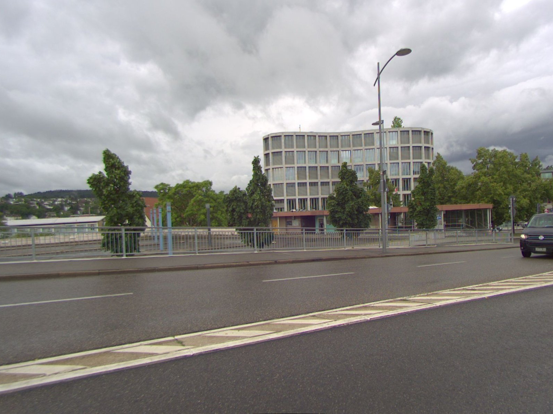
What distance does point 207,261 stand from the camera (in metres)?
11.0

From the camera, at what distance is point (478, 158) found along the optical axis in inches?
1775

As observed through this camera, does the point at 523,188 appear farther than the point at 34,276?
Yes

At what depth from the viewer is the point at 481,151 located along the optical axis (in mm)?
44432

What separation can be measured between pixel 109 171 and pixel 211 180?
148 feet

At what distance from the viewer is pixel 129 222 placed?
42.1ft

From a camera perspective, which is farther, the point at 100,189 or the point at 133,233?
the point at 133,233

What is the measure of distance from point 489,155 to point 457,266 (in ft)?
135

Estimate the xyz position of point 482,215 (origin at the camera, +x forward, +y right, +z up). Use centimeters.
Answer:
(4294, 2668, -112)

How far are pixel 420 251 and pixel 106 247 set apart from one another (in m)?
13.5

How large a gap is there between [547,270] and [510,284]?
3.70m

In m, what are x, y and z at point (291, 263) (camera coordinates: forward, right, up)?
(11.15, 0.51, -1.80)

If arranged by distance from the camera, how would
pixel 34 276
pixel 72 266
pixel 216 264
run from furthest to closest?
pixel 216 264, pixel 72 266, pixel 34 276

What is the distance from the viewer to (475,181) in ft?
152

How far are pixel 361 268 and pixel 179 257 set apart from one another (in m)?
5.95

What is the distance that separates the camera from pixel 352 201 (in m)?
17.4

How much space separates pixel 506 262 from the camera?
11367 mm

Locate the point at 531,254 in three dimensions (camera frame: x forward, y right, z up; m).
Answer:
(14.18, 10.99, -1.97)

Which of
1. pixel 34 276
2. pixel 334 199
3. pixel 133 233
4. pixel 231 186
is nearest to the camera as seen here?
pixel 34 276

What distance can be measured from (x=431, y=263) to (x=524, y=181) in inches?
1850

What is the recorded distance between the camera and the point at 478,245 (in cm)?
1968

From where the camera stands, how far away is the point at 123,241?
39.9 feet

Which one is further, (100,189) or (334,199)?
(334,199)
